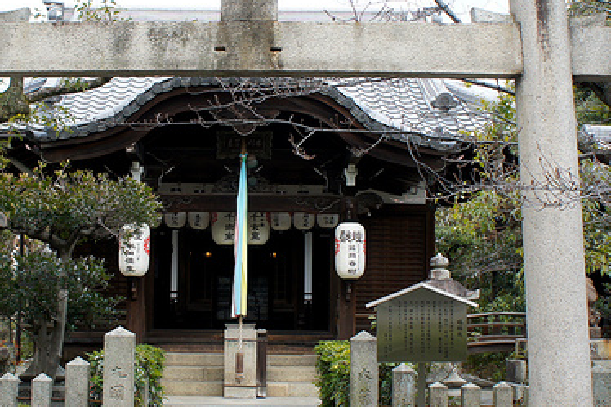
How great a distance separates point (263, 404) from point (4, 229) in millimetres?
4358

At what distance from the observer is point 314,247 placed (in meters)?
16.3

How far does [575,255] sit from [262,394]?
8267 millimetres

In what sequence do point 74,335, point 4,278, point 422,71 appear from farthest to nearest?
point 74,335
point 4,278
point 422,71

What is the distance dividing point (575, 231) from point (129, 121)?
832 cm

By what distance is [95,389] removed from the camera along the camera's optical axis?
285 inches

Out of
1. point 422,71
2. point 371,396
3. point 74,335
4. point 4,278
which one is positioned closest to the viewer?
point 422,71

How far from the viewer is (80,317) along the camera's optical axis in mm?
11208

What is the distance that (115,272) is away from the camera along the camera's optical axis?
13691 millimetres

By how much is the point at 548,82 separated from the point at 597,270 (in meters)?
9.96

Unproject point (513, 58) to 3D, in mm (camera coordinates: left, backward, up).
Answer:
(-1164, -4630, 818)

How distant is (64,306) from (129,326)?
2481 millimetres

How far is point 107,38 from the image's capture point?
4.57 meters

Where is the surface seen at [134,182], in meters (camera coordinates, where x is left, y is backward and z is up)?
(2.29, -10.66, 0.28)

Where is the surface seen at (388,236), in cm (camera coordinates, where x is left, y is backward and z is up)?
(-147, -1471, -59)

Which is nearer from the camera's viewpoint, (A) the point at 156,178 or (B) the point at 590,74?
(B) the point at 590,74

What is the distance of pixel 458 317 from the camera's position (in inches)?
273

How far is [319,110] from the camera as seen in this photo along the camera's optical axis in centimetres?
1185

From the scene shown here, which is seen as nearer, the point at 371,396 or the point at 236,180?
the point at 371,396

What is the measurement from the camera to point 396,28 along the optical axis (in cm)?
462

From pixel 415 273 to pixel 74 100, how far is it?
23.0ft

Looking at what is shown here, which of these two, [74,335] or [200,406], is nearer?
[200,406]

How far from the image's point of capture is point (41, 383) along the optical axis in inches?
270
